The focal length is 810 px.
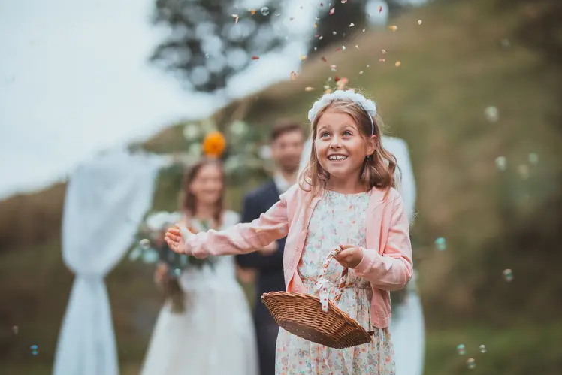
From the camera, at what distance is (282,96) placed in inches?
372

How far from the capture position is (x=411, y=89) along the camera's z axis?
32.6 feet

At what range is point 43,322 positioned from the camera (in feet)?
27.6

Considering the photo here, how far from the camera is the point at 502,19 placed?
10.2 m

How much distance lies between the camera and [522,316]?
9.06 m

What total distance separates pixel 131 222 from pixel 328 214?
2951 millimetres

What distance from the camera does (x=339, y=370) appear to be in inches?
94.1

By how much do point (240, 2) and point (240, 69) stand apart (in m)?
0.79

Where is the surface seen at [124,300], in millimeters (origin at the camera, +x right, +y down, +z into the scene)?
(-1708, 1237, 8840)

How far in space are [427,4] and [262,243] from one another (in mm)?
8186

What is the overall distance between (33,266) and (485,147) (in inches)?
212

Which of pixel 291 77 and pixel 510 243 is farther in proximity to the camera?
pixel 510 243

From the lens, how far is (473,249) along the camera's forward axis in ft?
31.0

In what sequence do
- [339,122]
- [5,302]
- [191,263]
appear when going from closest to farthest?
1. [339,122]
2. [191,263]
3. [5,302]

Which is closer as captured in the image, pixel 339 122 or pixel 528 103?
pixel 339 122

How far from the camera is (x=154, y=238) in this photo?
15.5 ft

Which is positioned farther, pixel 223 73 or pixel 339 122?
pixel 223 73

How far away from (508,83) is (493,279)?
8.07 feet

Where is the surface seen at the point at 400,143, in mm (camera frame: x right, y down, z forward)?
(663, -241, 4450)

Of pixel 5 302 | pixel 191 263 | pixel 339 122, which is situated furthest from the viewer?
pixel 5 302

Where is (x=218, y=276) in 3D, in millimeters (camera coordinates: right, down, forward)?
(-380, 542, 4897)

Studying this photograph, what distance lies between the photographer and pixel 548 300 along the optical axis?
912 centimetres

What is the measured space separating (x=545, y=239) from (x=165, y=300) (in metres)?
5.86
